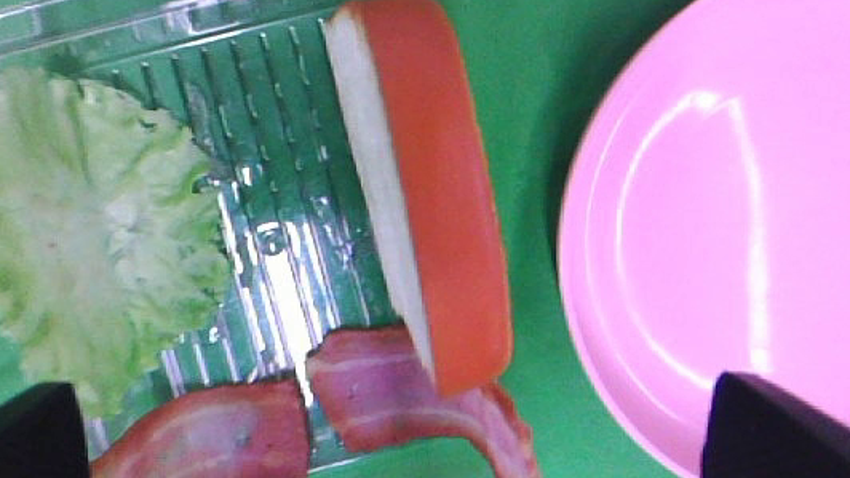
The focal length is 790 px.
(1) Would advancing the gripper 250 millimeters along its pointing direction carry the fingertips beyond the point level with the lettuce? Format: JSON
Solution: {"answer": true}
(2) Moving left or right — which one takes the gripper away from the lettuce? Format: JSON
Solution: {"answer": "right"}
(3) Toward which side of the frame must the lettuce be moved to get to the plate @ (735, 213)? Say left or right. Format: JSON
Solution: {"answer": "right"}
